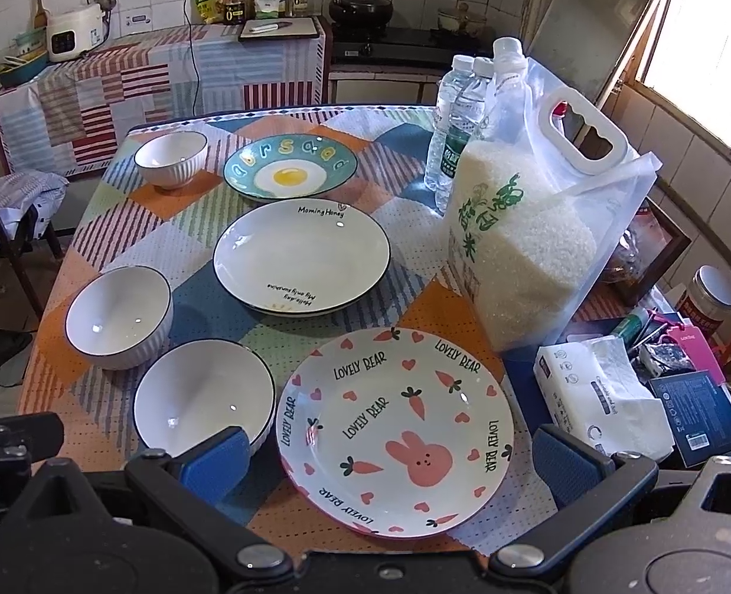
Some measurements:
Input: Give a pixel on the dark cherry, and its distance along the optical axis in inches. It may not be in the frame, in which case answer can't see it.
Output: can't see it
